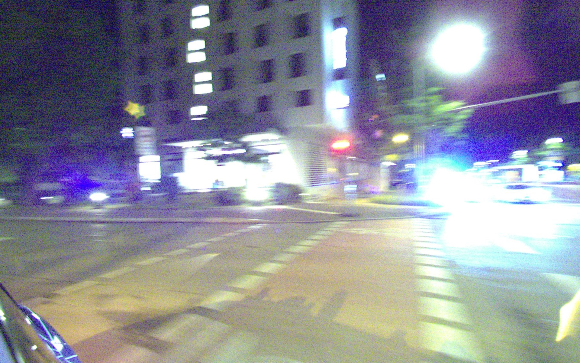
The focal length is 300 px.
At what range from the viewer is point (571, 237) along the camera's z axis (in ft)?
22.6

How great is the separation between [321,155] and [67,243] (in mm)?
23063

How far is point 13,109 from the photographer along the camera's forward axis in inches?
536

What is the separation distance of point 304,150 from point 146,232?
630 inches

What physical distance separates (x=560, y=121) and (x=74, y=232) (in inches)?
4082

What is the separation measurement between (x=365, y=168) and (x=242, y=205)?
41489mm

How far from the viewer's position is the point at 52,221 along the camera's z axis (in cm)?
1232

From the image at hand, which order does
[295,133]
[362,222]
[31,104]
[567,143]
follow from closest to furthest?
[362,222] < [31,104] < [295,133] < [567,143]

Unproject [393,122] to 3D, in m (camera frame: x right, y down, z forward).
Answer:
(9.35, -4.91, 26.07)

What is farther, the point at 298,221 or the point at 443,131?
the point at 443,131

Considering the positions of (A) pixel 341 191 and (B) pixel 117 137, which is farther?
(A) pixel 341 191

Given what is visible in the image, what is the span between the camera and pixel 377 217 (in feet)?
36.5

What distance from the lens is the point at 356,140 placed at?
33.4 m

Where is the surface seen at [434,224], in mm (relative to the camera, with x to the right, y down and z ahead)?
(4640, 1340, 9391)

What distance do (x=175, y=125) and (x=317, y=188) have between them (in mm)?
14481

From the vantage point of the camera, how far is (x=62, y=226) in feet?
35.7

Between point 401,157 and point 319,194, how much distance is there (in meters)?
8.45

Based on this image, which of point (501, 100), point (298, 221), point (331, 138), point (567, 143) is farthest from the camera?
point (567, 143)

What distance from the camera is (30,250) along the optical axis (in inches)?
268

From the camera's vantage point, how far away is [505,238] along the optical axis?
272 inches

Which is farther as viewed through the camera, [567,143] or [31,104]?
[567,143]

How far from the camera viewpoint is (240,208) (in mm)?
13712

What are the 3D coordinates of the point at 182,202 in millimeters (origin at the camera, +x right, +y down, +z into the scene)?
(-6035, 1230, 17638)
